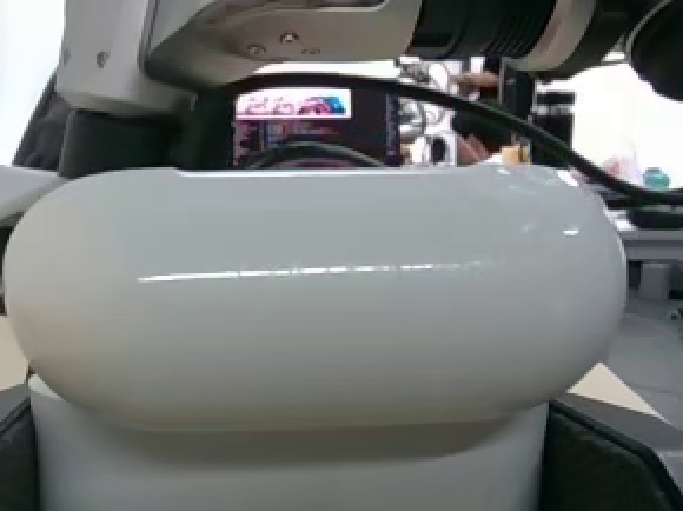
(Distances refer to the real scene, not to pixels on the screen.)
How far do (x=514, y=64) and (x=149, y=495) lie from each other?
259 mm

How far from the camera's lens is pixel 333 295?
0.079 metres

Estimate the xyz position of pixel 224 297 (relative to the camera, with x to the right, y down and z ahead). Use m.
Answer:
(-0.010, 0.004, 0.077)

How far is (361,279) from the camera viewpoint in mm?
80

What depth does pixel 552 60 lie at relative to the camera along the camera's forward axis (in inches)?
12.09

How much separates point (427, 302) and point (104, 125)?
23.2cm

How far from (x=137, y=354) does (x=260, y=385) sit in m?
0.011

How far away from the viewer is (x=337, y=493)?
87 millimetres

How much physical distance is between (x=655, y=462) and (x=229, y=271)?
0.039 meters

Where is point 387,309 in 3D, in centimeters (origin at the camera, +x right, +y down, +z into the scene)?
(0.4, 0.5, 8.0)

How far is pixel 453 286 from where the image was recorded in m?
0.081

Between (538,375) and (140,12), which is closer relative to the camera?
(538,375)

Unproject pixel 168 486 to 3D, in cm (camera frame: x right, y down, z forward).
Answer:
(-1.7, 2.2, 8.4)

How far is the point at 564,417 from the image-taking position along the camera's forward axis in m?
0.094

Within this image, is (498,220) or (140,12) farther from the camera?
(140,12)

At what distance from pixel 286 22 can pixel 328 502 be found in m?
0.206

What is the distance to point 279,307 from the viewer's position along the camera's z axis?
3.07 inches

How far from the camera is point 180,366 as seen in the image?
0.076m

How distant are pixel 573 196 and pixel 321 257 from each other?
2.6 centimetres

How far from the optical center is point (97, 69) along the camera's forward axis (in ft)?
0.923
